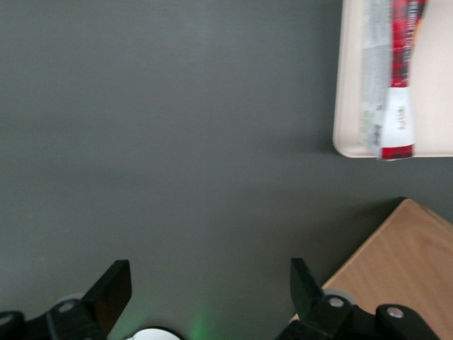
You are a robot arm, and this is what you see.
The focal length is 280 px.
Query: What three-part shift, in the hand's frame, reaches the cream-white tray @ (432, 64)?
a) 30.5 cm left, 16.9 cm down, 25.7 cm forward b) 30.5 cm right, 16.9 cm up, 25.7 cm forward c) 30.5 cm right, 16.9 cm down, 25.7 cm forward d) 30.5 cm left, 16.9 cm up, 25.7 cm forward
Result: b
